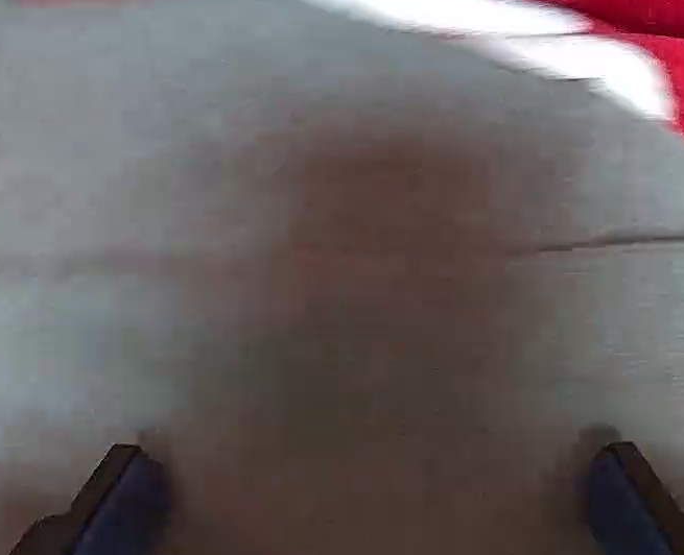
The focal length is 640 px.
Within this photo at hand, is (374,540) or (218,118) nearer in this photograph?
(374,540)

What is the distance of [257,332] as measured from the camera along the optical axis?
0.128 meters

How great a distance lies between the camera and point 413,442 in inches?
4.64

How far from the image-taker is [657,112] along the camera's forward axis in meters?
0.157

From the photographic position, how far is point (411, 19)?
17.6 centimetres

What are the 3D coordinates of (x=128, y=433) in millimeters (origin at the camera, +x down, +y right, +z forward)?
(31, -43, 121)

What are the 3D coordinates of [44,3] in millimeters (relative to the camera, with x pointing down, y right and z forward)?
(-97, -106, 196)

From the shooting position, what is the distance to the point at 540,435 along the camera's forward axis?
0.381ft

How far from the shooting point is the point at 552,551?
10.6 centimetres

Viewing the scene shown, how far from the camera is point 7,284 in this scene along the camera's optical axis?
13.5 cm

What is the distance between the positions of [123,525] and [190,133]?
0.312 ft

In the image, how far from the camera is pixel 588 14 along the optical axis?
179mm

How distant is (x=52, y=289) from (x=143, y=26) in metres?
0.092

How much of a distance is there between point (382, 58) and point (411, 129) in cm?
2.7

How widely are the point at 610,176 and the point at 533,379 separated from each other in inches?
2.08

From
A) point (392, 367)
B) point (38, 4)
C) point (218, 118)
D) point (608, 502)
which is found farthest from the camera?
point (38, 4)

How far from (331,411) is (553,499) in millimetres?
46

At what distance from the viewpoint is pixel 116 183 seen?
146 millimetres

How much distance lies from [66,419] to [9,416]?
0.56 inches

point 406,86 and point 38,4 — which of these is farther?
point 38,4

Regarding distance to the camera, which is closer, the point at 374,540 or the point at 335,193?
the point at 374,540

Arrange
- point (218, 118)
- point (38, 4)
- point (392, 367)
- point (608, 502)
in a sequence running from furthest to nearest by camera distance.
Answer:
point (38, 4), point (218, 118), point (392, 367), point (608, 502)

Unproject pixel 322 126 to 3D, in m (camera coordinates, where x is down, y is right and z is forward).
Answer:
(-0.036, -0.005, 0.152)
